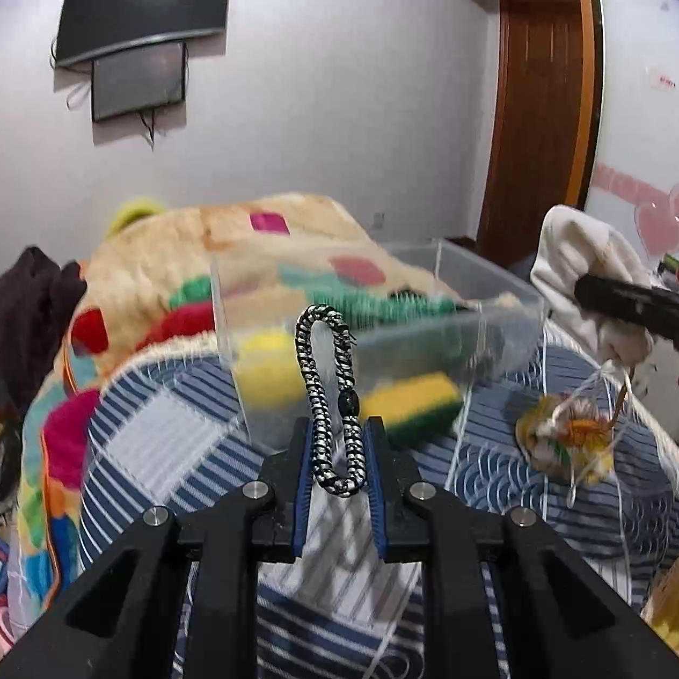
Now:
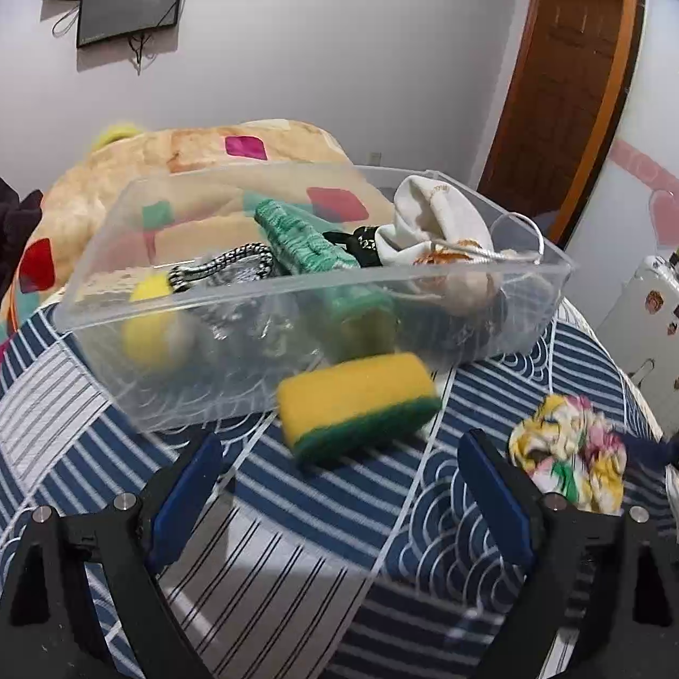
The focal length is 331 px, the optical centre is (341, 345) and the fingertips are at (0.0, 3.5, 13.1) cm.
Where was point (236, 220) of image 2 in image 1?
[286, 291]
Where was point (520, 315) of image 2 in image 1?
[515, 344]
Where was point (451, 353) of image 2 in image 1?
[467, 374]
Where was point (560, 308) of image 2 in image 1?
[547, 335]
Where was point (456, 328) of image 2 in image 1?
[468, 357]
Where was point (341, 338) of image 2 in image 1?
[395, 369]
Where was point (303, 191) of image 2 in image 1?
[326, 261]
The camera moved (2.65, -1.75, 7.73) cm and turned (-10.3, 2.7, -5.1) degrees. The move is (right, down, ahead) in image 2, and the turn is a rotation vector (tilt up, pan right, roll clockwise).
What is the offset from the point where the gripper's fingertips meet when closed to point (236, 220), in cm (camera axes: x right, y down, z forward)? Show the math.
Match in image 1: (286, 291)
Lens distortion: too large to triangulate
Estimated depth: about 23.4 cm
Right of the camera: about -8.1 cm
Down from the camera: about -9.7 cm
Offset = (right, down, depth) - fingertips = (-8.1, -9.7, 23.4) - (0.0, 3.5, 13.1) = (-8.1, -13.2, 10.3) cm
Between the fingers? no
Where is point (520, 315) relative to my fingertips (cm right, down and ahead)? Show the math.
Match in image 1: (515, 344)
Lens distortion: too large to triangulate
Estimated depth: about 16.9 cm
Right of the camera: about 10.3 cm
Down from the camera: about -1.7 cm
Offset = (right, down, depth) - fingertips = (10.3, -1.7, 16.9) - (0.0, 3.5, 13.1) = (10.3, -5.2, 3.8) cm
Between the fingers? no
